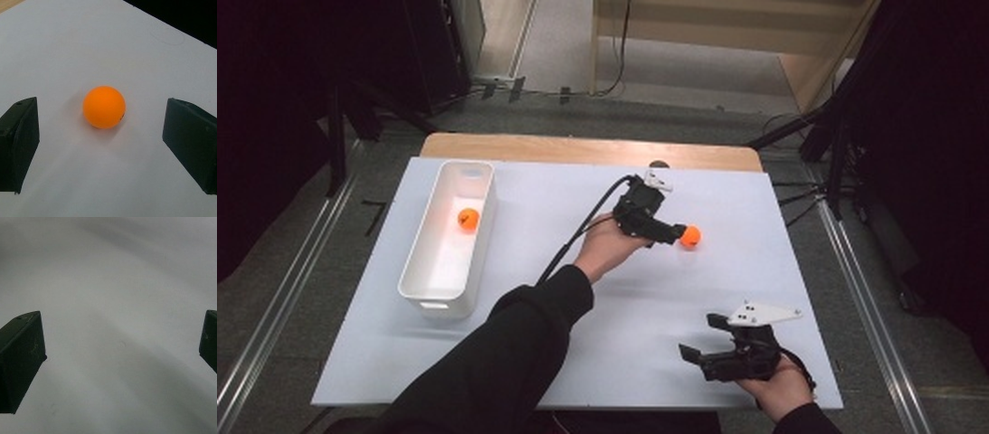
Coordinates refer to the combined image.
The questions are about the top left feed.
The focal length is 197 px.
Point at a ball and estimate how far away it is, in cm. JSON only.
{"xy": [105, 106], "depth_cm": 17.3}
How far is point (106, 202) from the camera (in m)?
0.162
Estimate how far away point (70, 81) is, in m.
0.222
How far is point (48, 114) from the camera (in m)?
0.197
